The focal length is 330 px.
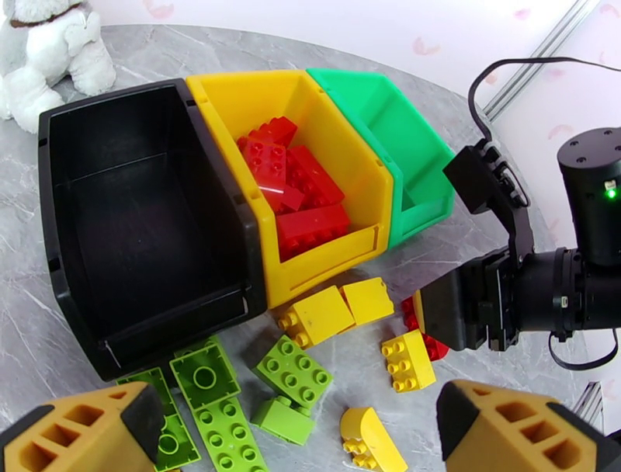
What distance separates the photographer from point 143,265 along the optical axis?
219 millimetres

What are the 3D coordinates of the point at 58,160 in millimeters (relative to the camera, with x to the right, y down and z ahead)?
(-180, -61, 183)

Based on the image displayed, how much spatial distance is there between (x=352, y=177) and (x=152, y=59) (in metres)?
0.296

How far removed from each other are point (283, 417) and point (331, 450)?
0.211 feet

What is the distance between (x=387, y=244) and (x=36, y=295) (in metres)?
0.290

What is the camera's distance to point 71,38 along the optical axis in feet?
0.610

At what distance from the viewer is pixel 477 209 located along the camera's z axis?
20.7 cm

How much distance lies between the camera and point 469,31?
0.472 meters

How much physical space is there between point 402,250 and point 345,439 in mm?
195

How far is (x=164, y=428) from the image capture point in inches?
6.23

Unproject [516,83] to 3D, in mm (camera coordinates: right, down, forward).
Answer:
(531, -391, 581)

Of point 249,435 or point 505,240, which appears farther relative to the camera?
point 505,240

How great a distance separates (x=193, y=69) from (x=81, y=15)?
0.578 feet

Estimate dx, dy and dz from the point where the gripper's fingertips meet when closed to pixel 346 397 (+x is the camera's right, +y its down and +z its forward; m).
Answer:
(0.034, 0.072, 0.142)

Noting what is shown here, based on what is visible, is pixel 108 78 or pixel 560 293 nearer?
pixel 560 293

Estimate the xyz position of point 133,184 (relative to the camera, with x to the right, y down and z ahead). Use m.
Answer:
(-0.140, -0.049, 0.245)

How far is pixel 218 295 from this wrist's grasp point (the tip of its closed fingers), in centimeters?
11.3

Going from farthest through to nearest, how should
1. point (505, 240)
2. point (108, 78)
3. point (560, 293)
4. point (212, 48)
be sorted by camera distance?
point (505, 240), point (212, 48), point (108, 78), point (560, 293)

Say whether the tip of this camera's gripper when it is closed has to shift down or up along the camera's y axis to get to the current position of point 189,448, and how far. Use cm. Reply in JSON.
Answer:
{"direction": "down", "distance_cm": 7.7}

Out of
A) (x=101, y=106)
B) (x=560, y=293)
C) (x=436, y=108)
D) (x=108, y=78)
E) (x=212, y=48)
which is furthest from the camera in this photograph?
(x=436, y=108)

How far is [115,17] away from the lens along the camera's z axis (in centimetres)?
33.0

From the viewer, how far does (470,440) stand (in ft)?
0.216

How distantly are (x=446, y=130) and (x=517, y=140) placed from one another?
1.010ft

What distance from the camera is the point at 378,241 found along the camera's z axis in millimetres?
261

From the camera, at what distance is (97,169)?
23.3 cm

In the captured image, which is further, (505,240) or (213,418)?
(505,240)

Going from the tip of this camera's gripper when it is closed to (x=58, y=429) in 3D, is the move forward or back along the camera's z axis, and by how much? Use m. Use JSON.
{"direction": "back", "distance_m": 0.037}
